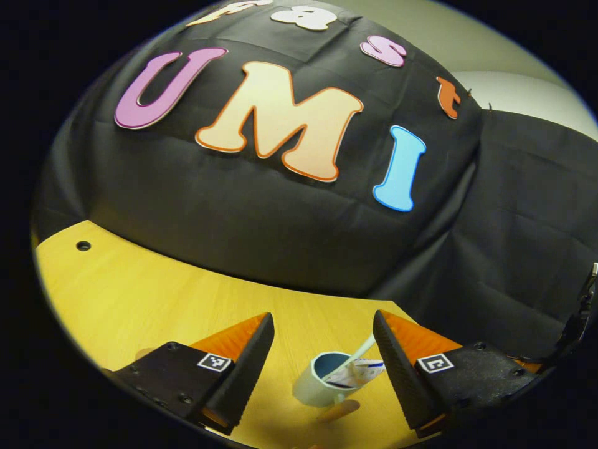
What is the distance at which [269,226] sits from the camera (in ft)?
1.601

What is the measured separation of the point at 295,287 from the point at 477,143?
109.8 cm

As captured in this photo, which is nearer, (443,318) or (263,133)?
(263,133)

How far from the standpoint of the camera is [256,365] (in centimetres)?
9.1

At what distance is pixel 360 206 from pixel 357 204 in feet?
0.034

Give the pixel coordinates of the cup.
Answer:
(319,388)

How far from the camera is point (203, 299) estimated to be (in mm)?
357

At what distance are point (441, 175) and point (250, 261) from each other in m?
0.722

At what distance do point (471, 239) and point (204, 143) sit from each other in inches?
38.17

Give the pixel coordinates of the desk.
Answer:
(134, 292)

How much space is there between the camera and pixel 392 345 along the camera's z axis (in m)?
0.084

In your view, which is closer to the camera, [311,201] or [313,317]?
[313,317]

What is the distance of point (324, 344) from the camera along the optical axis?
319 mm

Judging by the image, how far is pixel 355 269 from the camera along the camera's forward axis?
57.5cm

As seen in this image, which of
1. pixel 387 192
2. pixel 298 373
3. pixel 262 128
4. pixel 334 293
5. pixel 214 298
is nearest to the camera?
pixel 298 373

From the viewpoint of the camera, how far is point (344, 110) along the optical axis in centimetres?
44.8

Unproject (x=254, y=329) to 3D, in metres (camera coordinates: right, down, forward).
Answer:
(-0.032, 0.078, 0.114)

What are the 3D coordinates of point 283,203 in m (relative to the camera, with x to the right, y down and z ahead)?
(-0.038, -0.057, 0.480)

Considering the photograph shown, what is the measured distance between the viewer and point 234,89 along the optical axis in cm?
36.5
